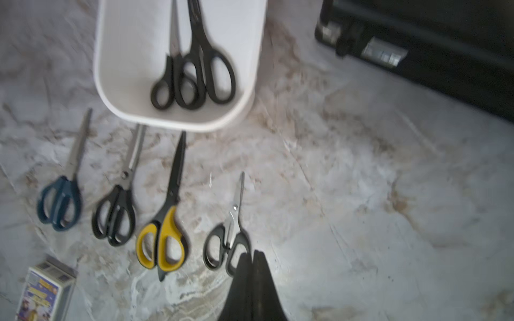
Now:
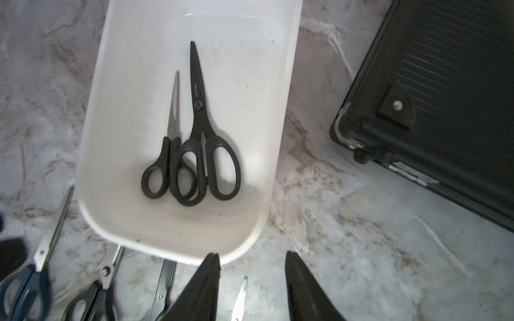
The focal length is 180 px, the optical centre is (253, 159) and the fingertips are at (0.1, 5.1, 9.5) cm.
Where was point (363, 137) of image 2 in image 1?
[339, 17]
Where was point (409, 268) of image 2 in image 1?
[385, 153]
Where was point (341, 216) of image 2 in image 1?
[326, 113]
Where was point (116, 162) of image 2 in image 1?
[128, 77]
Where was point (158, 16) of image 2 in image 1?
out of view
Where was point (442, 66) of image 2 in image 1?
out of view
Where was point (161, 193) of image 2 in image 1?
[168, 104]
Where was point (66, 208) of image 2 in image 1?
[87, 127]
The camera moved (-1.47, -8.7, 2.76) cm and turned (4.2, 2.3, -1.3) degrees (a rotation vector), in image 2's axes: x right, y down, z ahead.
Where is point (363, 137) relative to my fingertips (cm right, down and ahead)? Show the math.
In image 1: (339, 17)
Lens distortion: small
With the camera's turn undone = (339, 17) rotated by (-4.2, -2.3, 1.3) degrees = (329, 41)
Parallax in y = 41 - 137 = -96 px
Pixels from centre = 41 - 159 = -118 px
Depth = (focal length · move down - pixels from centre · move ahead) / parallax = (180 · (-8.7) - (-118) · 2.76) / (-96) = (-1566 - (-325.68)) / (-96) = -1240.32 / (-96) = 12.9 cm
Right of the camera = (x - centre x) · depth / focal length = (363 - 253) · 12.9 / 180 = 7.9 cm
Down from the camera = (y - centre y) · depth / focal length = (137 - 159) · 12.9 / 180 = -1.6 cm
From the fingertips = (right, down, depth) - fingertips = (7.9, -1.6, 12.9) - (0.1, 5.1, 9.5) = (7.8, -6.7, 3.4) cm
Would closing now pinch that exact spot? no
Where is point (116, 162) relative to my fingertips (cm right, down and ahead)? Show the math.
In image 1: (128, 77)
Lens distortion: small
With the camera's turn undone = (128, 77) rotated by (-4.2, -2.3, 1.3) degrees = (123, 88)
Parallax in y = 88 - 162 = -74 px
Pixels from centre = 88 - 159 = -71 px
Depth = (focal length · move down - pixels from centre · move ahead) / parallax = (180 · (-8.7) - (-71) · 2.76) / (-74) = (-1566 - (-195.96)) / (-74) = -1370.04 / (-74) = 18.5 cm
Right of the camera = (x - centre x) · depth / focal length = (116 - 253) · 18.5 / 180 = -14.1 cm
Down from the camera = (y - centre y) · depth / focal length = (162 - 159) · 18.5 / 180 = 0.3 cm
From the fingertips = (right, down, depth) - fingertips = (-14.1, 0.3, 18.5) - (0.1, 5.1, 9.5) = (-14.2, -4.8, 9.0) cm
Would closing now pinch that exact spot? no
